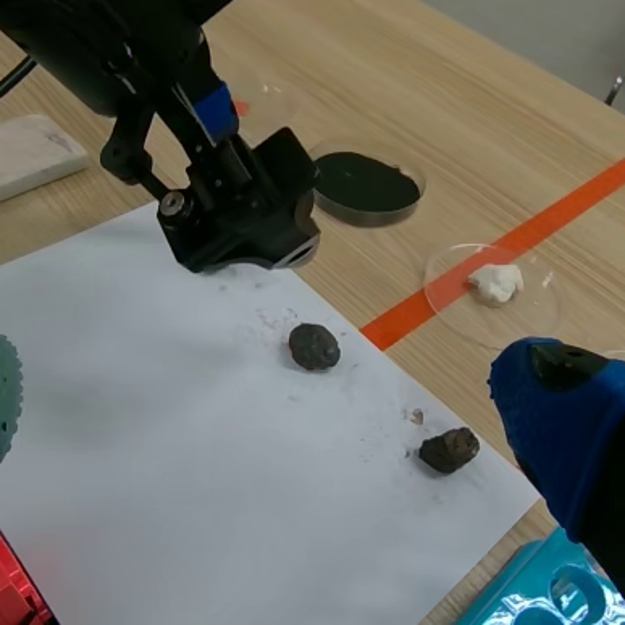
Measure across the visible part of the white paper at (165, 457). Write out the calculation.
True size ≈ 21.3 cm
Endpoints: (39, 587), (320, 299)
Size in the image = √((320 − 39)² + (587 − 299)²) = 402 px
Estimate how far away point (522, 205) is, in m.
0.47
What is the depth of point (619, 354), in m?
0.39
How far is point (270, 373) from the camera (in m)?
0.35
